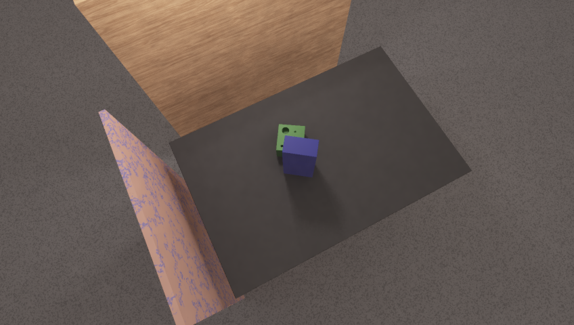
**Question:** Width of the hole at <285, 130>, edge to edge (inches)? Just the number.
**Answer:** 1.1

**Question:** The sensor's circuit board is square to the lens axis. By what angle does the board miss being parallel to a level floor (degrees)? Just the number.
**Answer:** 19

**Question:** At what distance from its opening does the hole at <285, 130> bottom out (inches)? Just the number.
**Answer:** 0.8

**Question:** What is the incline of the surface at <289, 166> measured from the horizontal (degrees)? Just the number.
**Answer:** 90

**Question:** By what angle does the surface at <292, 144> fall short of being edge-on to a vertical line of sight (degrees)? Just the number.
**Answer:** 90

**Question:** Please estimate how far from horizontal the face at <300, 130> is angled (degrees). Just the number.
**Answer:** 1

